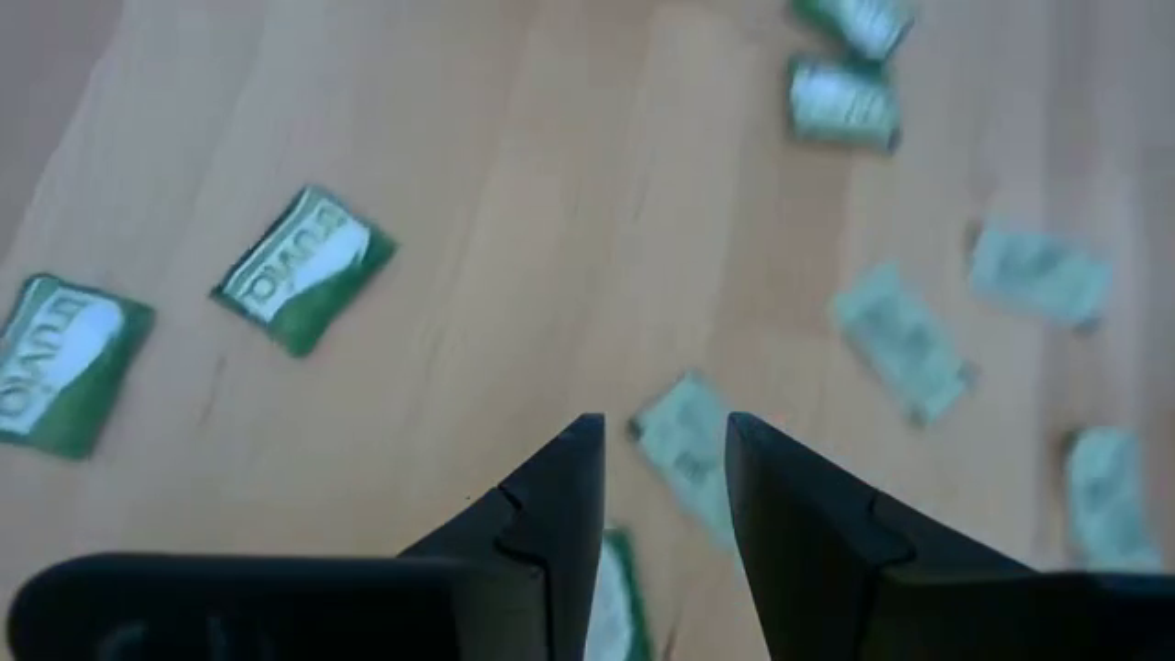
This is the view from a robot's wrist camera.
The green-and-white sachet seen at (324, 250) less wide than 4.7 in? yes
How far is the pale green sachet seen at (891, 329) from me, looking through this camera? Roughly is fine. around 9 in
Distance of the green-and-white sachet seen at (324, 250) from the lens? Roughly is fine. around 8 in
